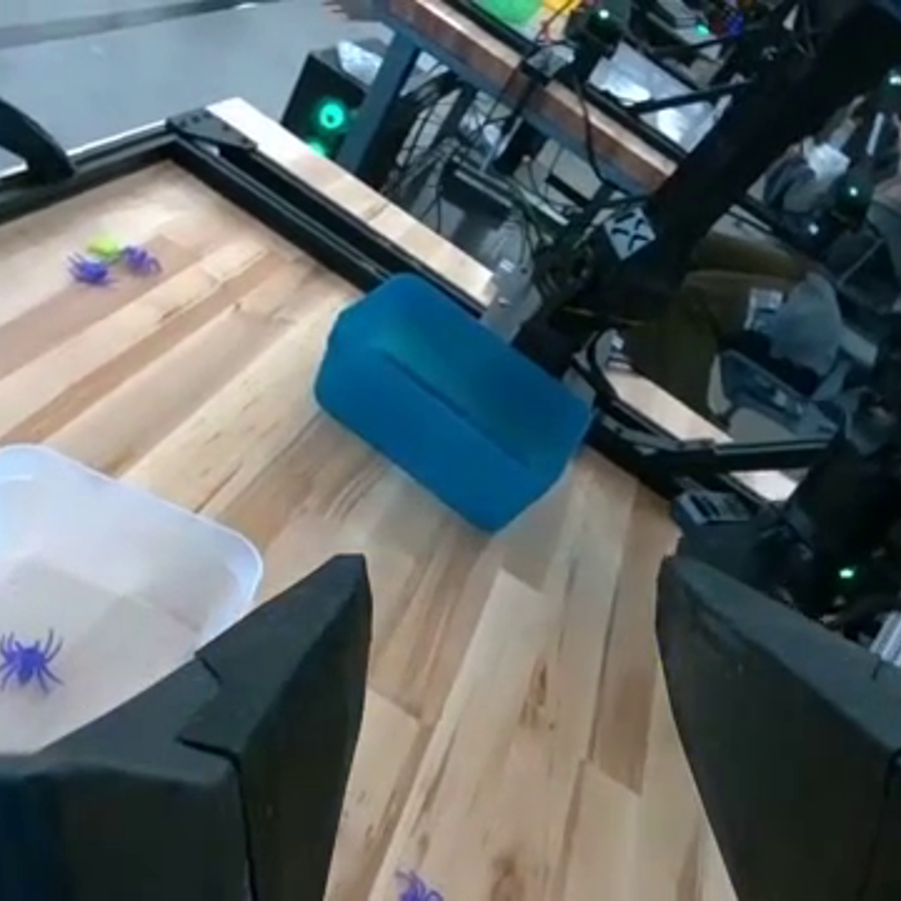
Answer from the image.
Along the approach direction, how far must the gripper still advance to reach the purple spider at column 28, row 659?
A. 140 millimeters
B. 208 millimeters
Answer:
B
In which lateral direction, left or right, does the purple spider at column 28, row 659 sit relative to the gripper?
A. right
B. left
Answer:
B
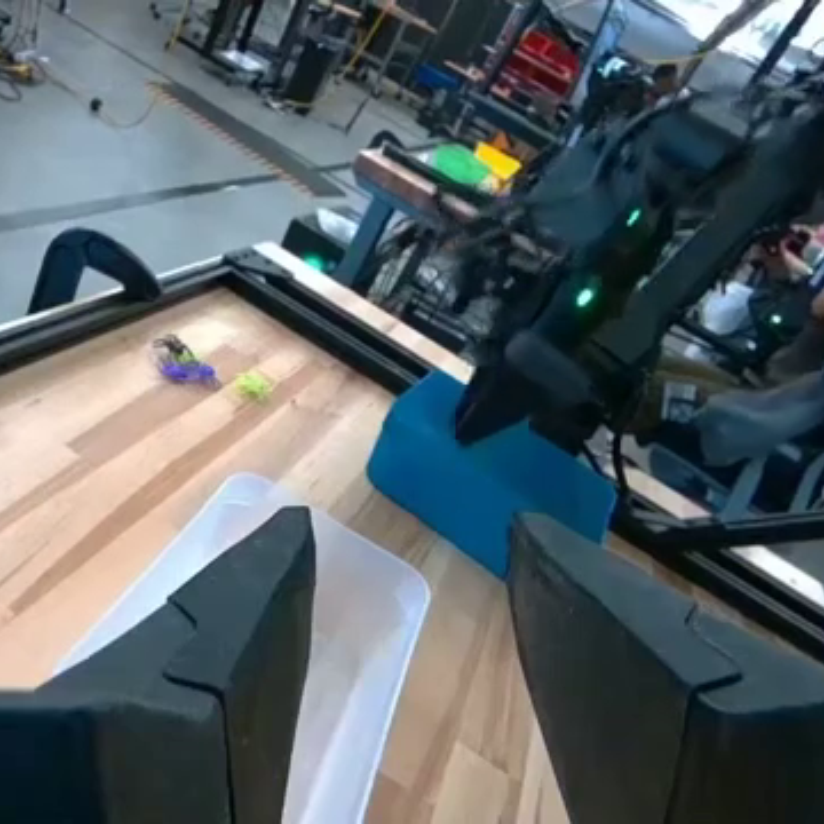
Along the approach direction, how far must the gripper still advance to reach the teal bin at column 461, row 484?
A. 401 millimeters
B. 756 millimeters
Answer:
A
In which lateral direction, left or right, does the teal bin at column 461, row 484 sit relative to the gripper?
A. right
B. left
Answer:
A
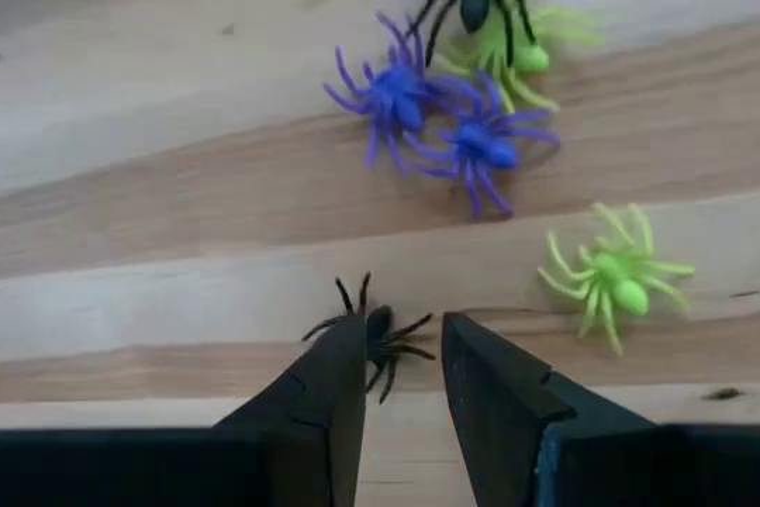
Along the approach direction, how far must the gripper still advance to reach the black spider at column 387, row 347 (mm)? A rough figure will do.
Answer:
8 millimeters.
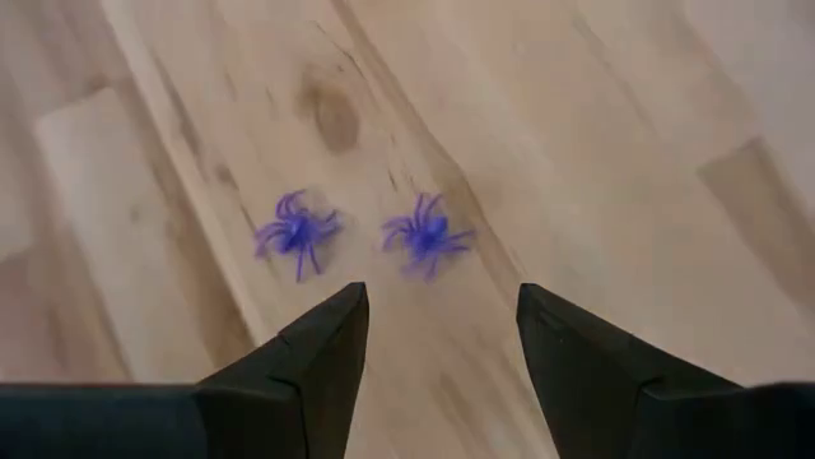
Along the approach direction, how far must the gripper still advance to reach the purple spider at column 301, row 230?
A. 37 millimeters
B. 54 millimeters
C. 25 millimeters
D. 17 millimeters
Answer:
B
